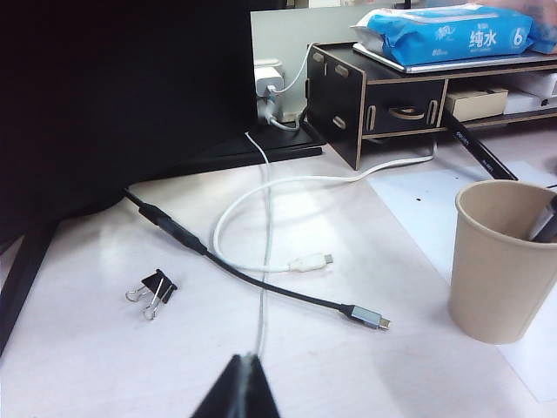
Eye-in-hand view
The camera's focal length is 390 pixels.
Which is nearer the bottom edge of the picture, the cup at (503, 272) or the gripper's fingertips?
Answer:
The gripper's fingertips are closer to the bottom edge than the cup at (503, 272).
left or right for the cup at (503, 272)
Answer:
Right!
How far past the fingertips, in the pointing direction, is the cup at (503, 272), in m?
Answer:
I'd say 0.124 m.
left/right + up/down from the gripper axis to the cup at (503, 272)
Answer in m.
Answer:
Move 0.136 m to the right and 0.066 m down.
